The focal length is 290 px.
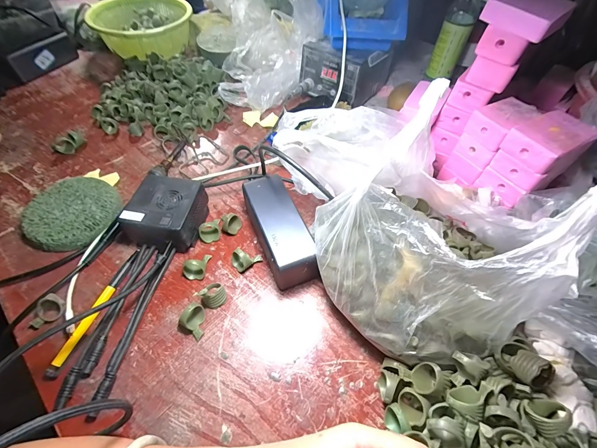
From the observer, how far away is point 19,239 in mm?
362

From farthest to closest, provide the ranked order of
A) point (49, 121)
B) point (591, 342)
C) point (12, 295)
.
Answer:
point (49, 121) → point (12, 295) → point (591, 342)

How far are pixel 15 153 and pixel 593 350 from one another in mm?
770

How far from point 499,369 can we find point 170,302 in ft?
1.063

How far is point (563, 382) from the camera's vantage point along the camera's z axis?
9.51 inches

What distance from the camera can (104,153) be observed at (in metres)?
0.467

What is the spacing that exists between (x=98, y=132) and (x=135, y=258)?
0.294 m

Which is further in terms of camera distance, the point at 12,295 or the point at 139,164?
the point at 139,164

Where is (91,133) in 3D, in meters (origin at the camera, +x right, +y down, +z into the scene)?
(-0.356, -0.155, 0.494)

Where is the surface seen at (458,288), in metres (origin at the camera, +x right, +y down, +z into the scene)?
(0.115, 0.046, 0.206)

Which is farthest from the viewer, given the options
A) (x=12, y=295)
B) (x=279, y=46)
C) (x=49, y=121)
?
(x=279, y=46)

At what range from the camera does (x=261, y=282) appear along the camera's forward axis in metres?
0.334

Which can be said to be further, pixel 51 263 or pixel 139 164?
pixel 139 164

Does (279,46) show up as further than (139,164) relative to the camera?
Yes

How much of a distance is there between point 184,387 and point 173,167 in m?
0.304

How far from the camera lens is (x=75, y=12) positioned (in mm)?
682

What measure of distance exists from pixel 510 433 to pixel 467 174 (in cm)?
28.6

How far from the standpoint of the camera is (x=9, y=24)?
0.700 m

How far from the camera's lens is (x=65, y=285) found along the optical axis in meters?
0.323

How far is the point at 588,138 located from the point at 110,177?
0.597 meters

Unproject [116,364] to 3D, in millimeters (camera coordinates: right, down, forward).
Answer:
(-175, 136, 277)

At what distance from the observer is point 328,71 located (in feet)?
1.629

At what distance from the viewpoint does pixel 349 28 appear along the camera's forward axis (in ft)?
1.460
